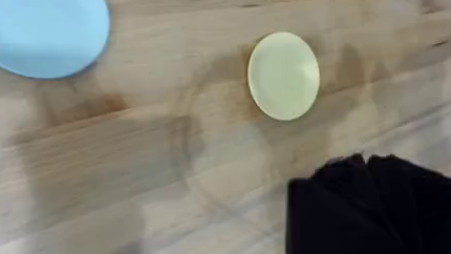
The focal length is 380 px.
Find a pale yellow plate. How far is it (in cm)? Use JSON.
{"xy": [283, 76], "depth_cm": 50.7}
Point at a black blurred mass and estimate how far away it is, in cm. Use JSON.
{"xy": [438, 236], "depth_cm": 13.7}
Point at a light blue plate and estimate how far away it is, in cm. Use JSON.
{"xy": [34, 12], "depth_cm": 34.3}
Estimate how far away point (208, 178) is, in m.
0.45
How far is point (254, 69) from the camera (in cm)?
48.1
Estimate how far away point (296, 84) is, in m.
0.52
